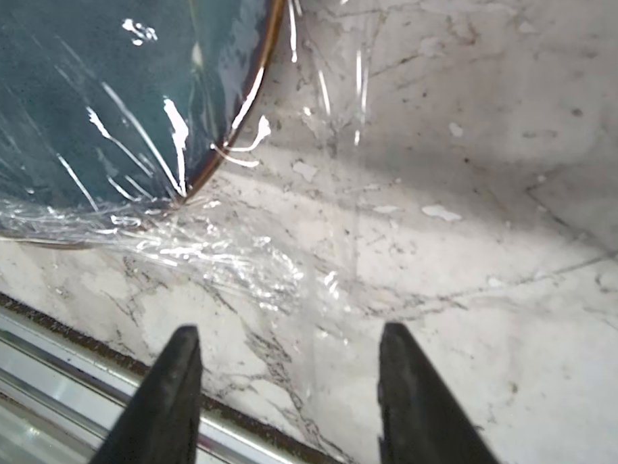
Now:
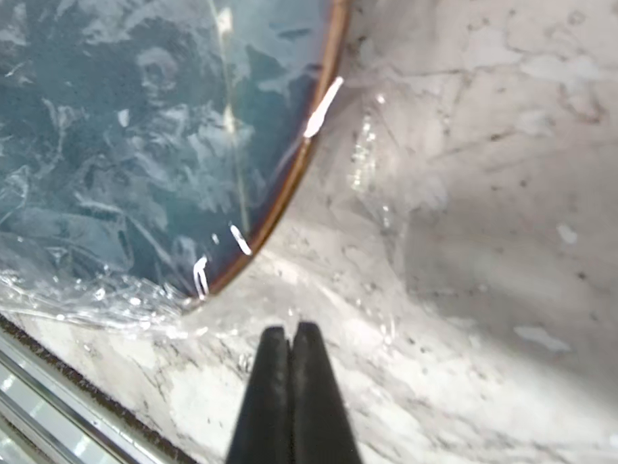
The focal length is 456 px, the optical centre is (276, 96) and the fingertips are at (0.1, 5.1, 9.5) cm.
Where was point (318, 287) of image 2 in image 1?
[271, 200]
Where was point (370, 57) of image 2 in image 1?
[310, 3]
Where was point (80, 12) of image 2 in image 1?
out of view
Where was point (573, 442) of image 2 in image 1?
[464, 290]
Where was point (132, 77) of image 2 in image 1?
[109, 27]
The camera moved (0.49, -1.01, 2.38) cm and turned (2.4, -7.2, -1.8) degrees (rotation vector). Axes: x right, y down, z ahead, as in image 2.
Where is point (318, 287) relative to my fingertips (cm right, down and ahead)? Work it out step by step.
In image 1: (271, 200)
Lens distortion: small
Corrected for the turn = (271, 200) rotated by (-2.4, 7.2, 1.8) degrees = (325, 222)
Disparity in y = 222 − 287 = -65 px
Pixels from centre = 222 − 96 = 126 px
Depth = (focal length × move down − pixels from centre × move ahead) ÷ disparity = (456 × (-1.01) − 126 × 2.38) ÷ (-65) = (-460.56 − 299.88) ÷ (-65) = -760.44 ÷ (-65) = 11.7 cm
Right of the camera ≈ 1.1 cm
Down from the camera ≈ 4.6 cm
Offset = (right, down, depth) − fingertips = (1.1, 4.6, 11.7) − (0.1, 5.1, 9.5) = (1.0, -0.5, 2.2) cm
Would closing now pinch that exact spot? no
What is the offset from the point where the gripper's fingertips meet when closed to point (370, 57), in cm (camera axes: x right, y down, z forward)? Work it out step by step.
In image 1: (310, 3)
Lens distortion: small, but non-square pixels can throw off triangulation
Estimated depth ≈ 9.9 cm
Right of the camera = (x − centre x) × depth ÷ focal length = (370 − 276) × 9.9 ÷ 456 = 2.0 cm
Down from the camera = (y − centre y) × depth ÷ focal length = (57 − 96) × 9.9 ÷ 456 = -0.8 cm
Offset = (right, down, depth) − fingertips = (2.0, -0.8, 9.9) − (0.1, 5.1, 9.5) = (1.9, -5.9, 0.4) cm
Would closing now pinch that exact spot? no
